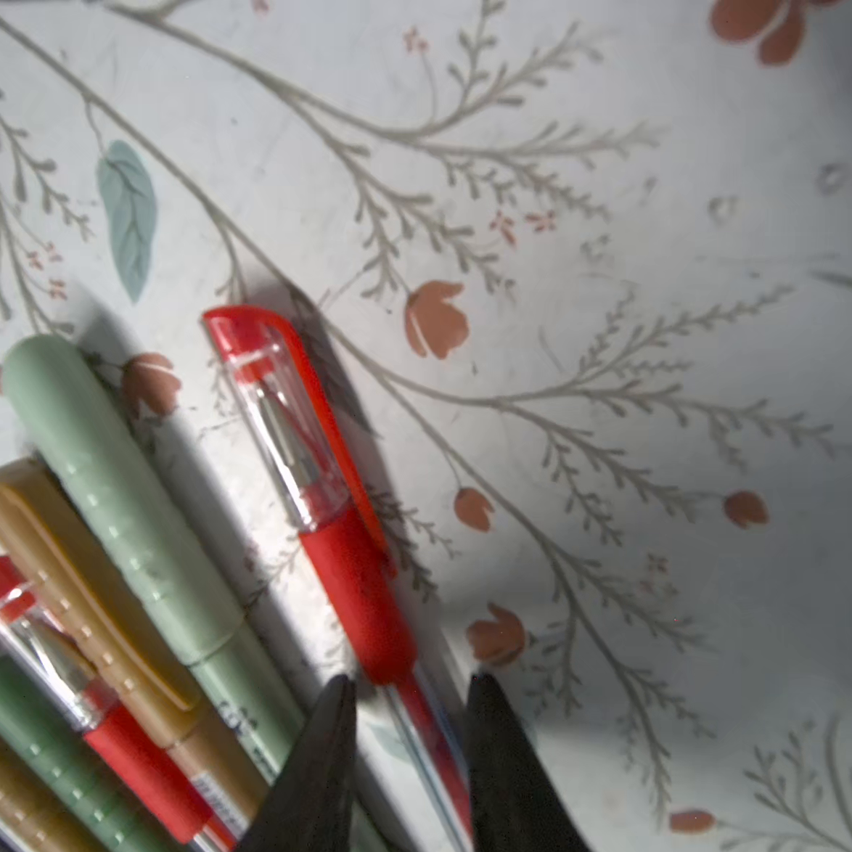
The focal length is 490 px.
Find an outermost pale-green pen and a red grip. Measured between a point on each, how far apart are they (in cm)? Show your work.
Outermost pale-green pen: pixel (74, 422), depth ≈ 8.1 cm
Red grip: pixel (350, 564), depth ≈ 8.4 cm
Difference across the image ≈ 5.0 cm
Depth difference = 8.4 - 8.1 = 0.3 cm
Distance = √(difference across the image² + depth difference²) = √(5.0² + 0.3²) = 5.0 cm
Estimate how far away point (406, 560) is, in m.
0.090
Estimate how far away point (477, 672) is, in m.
0.094
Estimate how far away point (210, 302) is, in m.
0.084
